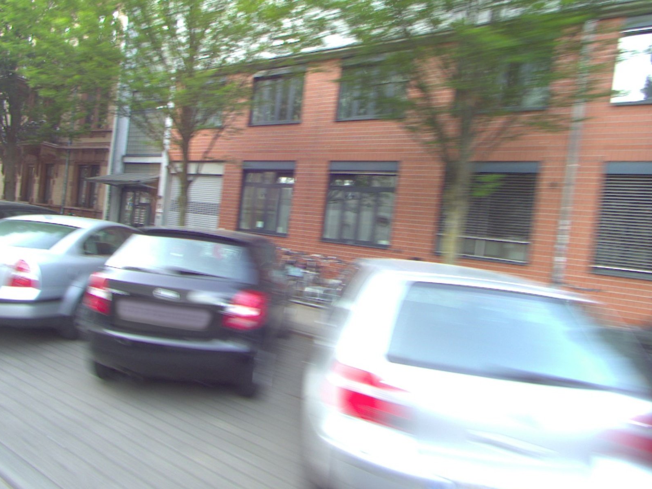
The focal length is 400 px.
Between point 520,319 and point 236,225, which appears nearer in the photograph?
point 520,319

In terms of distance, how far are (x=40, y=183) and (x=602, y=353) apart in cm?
2584

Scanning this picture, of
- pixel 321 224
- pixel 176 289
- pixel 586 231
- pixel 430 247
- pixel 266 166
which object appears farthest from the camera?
pixel 266 166

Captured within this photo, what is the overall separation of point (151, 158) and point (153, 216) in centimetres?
384

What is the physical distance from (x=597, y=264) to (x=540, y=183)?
2.25 m

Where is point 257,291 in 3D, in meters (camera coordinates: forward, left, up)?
(3.53, 0.61, -0.40)

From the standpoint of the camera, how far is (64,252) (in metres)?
4.56

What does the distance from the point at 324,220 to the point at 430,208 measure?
3.44 m

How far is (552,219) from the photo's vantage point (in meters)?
10.1

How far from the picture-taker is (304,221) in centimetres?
1339

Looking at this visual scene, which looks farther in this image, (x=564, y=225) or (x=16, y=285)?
(x=564, y=225)

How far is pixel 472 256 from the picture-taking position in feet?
36.1

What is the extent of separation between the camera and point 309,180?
13338 mm

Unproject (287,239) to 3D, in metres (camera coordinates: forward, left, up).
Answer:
(13.62, 1.32, 0.17)

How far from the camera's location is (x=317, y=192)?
13215 mm

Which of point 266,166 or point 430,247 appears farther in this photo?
point 266,166

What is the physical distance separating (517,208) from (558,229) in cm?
106

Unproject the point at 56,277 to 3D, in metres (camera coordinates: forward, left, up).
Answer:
(4.28, 2.97, -0.35)

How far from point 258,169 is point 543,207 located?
9.01 metres

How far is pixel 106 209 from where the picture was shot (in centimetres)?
1832

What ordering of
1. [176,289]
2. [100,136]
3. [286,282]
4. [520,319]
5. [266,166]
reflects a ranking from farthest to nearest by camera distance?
[100,136] > [266,166] > [286,282] > [176,289] > [520,319]

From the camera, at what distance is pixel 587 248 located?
9.74 m

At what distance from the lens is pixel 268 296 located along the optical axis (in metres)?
3.81
